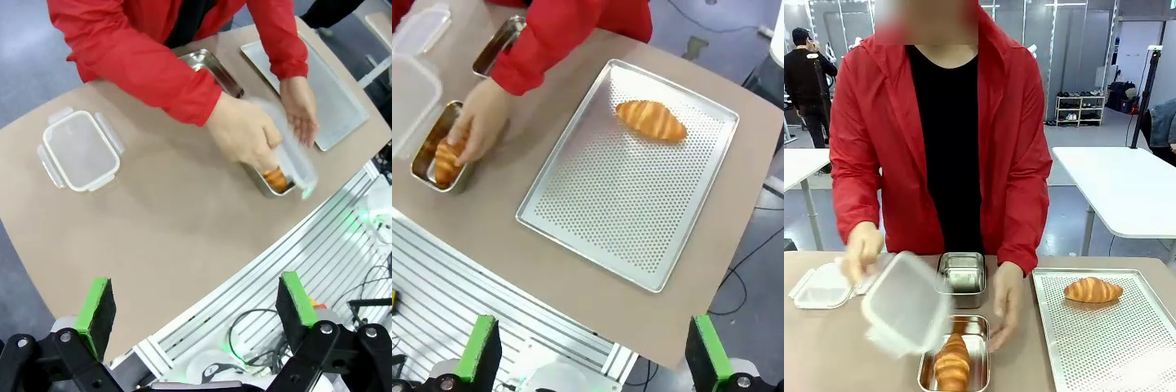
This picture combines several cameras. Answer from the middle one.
I'm curious how wide the tray seen at x=620, y=203 is.
0.311 m
Range to the tray seen at x=620, y=203?
0.628 m
